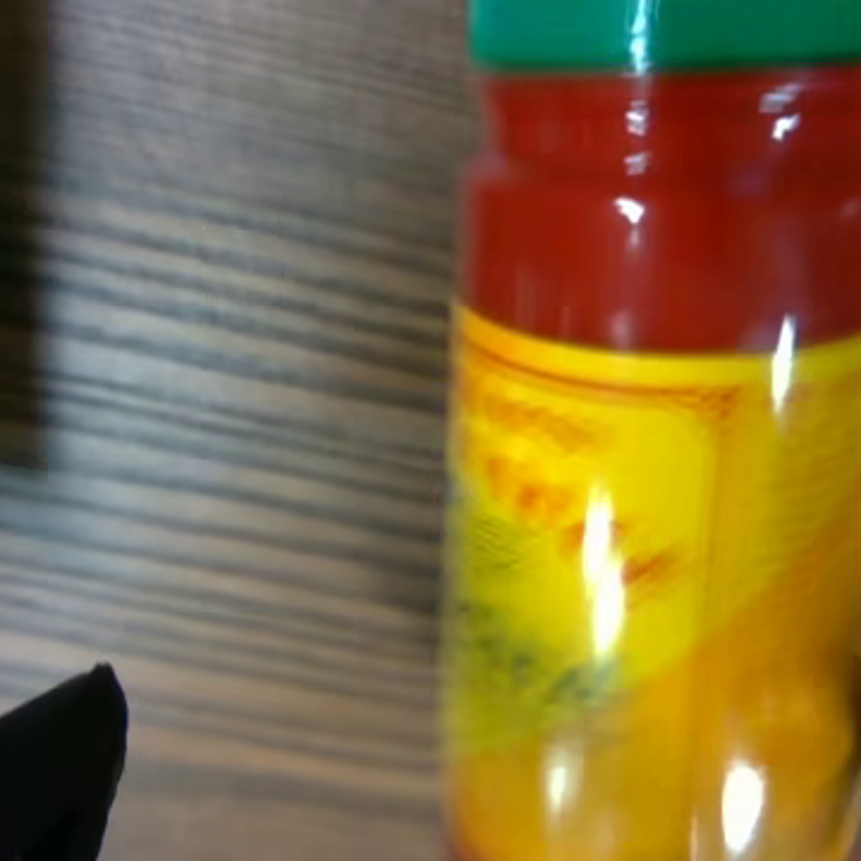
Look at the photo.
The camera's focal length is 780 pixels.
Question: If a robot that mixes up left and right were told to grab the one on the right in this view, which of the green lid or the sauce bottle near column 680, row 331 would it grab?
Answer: the green lid

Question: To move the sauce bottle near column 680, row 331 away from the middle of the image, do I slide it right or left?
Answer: right

